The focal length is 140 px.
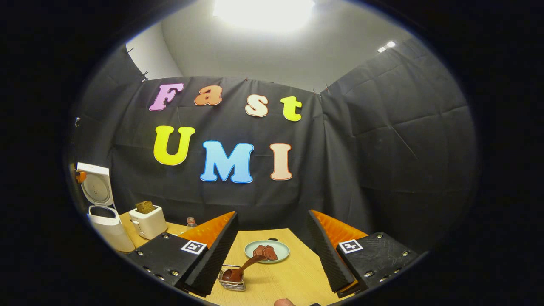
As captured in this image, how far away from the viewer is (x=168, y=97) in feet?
2.692

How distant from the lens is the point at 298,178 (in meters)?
0.999

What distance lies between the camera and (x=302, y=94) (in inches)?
49.59

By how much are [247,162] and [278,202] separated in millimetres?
394

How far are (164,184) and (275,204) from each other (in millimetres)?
825

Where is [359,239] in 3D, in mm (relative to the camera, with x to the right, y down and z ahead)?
(60, 66, 63)

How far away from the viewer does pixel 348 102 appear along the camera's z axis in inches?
32.75

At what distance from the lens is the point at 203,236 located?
0.083 metres

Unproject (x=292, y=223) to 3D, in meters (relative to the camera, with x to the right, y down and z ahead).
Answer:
(0.138, 0.578, 0.898)

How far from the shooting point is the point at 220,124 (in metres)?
0.945

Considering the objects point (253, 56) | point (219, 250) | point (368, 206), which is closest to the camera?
point (219, 250)

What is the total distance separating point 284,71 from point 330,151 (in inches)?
72.33

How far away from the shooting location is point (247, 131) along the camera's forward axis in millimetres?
998

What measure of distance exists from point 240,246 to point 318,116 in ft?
4.027

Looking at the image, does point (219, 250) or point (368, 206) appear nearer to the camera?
point (219, 250)

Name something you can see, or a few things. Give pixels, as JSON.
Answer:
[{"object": "cooker", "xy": [108, 229]}, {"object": "wooden table", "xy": [293, 272]}, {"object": "wire chopstick holder", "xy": [233, 281]}, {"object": "wooden spoon", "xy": [248, 264]}, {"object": "toaster", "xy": [148, 222]}]

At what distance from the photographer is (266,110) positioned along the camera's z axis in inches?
42.80
